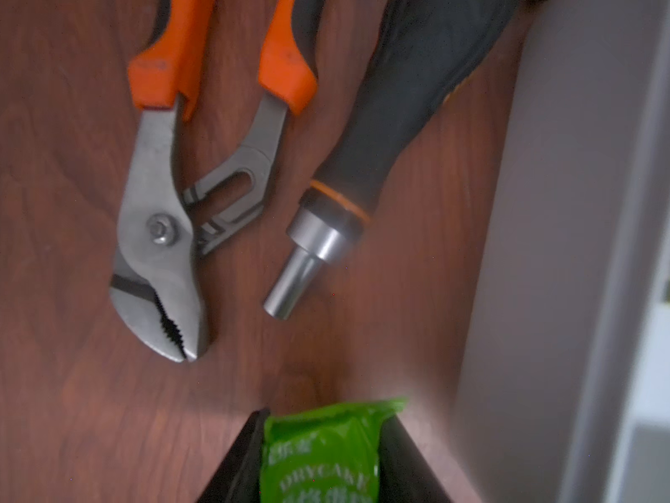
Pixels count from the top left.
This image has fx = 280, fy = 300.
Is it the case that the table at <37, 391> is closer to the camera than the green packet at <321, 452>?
no
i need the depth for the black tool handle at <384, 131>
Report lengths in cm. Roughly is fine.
9 cm.
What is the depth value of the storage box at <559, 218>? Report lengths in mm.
79 mm or so.
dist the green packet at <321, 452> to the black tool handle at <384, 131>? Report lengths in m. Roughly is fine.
Around 0.09 m, point to point.
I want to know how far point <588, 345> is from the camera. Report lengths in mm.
I'd estimate 65 mm.
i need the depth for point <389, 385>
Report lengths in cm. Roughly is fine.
12 cm or so.
